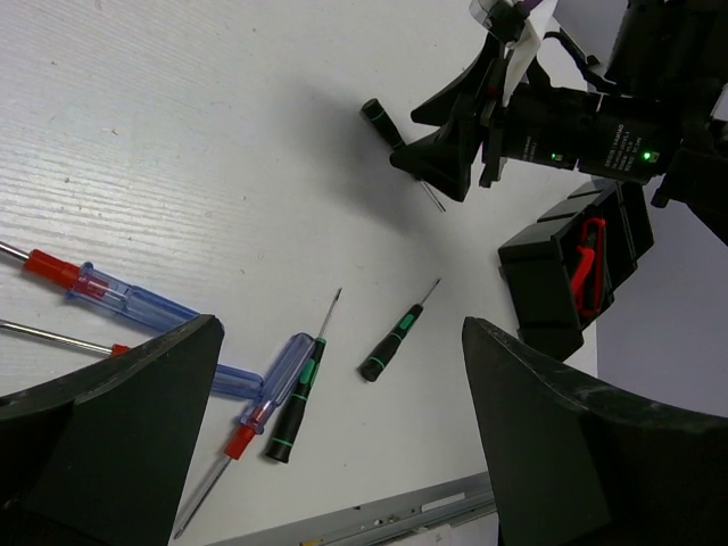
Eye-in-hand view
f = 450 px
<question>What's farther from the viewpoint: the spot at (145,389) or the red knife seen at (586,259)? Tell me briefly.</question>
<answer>Looks like the red knife seen at (586,259).</answer>
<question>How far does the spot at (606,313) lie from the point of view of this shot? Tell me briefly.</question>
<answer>Maybe 80.9 centimeters.</answer>
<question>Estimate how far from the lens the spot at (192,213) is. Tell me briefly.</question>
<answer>It's 30.9 centimeters away.</answer>
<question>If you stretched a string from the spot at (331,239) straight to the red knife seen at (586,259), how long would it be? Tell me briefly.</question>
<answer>Estimated: 33.3 centimeters.</answer>
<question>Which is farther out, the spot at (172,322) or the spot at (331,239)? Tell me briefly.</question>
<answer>My answer is the spot at (331,239).</answer>
